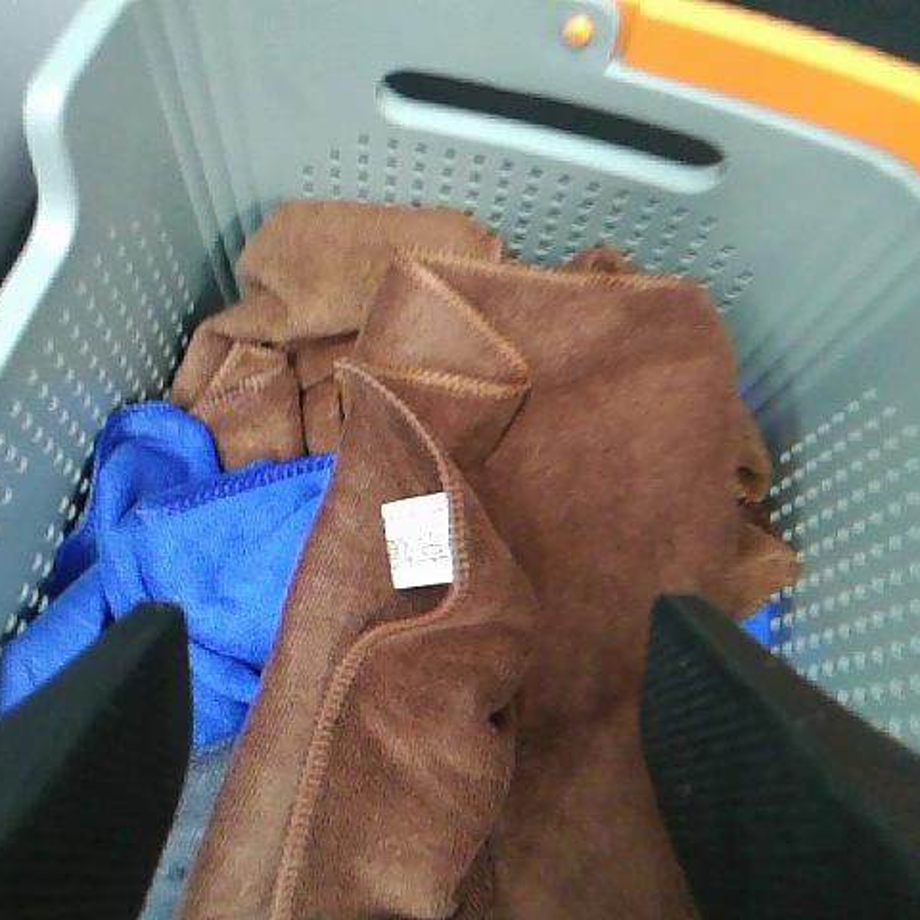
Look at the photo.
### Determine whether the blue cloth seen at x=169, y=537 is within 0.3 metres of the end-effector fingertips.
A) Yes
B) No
A

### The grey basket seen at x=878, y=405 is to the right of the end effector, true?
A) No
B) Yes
B

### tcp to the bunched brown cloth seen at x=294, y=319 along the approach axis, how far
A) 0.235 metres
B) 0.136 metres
A

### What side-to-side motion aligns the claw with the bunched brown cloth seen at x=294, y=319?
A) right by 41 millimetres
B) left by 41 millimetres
B

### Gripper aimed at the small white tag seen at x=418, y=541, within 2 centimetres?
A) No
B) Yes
A

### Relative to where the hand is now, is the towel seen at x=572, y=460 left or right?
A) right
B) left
A

